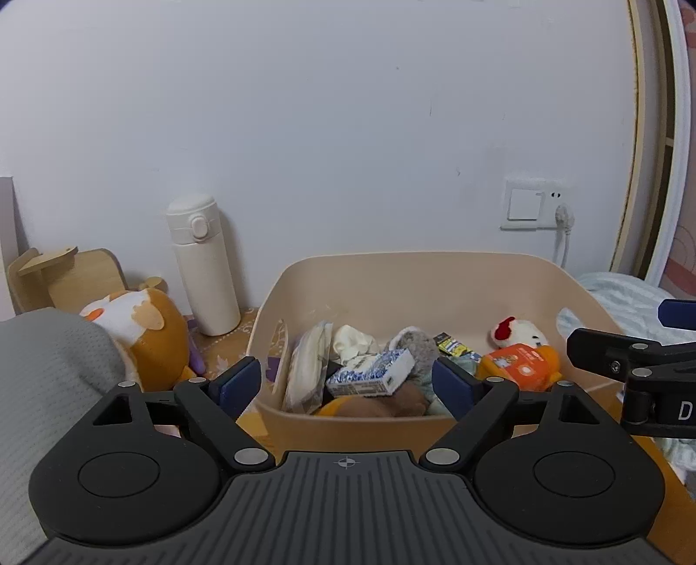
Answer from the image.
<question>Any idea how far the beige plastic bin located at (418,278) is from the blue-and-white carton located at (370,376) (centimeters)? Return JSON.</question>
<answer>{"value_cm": 14.2}</answer>
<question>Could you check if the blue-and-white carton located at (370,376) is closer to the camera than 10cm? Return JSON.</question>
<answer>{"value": false}</answer>
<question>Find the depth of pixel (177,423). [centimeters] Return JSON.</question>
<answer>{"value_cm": 8.6}</answer>
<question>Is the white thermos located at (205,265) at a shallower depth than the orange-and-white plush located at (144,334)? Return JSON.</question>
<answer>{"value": false}</answer>
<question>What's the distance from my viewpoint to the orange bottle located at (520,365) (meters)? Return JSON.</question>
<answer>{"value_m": 0.256}</answer>
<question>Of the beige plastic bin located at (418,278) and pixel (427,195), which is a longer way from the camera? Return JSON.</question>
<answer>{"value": "pixel (427,195)"}</answer>
